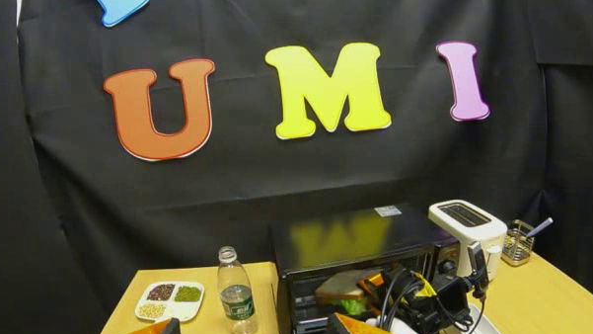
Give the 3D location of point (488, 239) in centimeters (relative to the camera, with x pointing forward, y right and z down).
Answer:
(54.5, 40.2, 15.7)

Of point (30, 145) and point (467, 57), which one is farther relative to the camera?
point (467, 57)

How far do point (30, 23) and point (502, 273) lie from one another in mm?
1528

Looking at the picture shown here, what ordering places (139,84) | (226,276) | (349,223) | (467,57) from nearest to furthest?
(226,276) < (349,223) < (139,84) < (467,57)

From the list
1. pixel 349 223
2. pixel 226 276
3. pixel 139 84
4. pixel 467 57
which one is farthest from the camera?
pixel 467 57

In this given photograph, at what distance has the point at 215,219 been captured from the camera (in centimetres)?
83.9

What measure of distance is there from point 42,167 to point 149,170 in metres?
0.339

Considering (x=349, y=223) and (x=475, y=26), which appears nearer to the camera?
(x=349, y=223)

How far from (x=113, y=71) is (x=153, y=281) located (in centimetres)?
66.5

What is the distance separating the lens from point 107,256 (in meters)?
0.807

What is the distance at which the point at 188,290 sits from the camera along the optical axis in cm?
65.7

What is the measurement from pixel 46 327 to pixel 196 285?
506 millimetres

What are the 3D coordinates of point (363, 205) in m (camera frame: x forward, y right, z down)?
(0.897, 0.197, 0.123)

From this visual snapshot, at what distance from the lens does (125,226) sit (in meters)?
0.800

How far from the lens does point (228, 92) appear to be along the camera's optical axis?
32.02 inches

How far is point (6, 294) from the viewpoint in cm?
46.6

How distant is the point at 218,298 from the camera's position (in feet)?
2.104

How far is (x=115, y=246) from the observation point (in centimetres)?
81.3

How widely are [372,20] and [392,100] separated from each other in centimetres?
29.0

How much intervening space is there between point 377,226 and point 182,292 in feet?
1.553

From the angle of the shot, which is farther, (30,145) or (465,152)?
(465,152)

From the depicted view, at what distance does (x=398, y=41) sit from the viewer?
87.6 cm

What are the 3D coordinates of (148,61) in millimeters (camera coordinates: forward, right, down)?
(755, -396, -339)
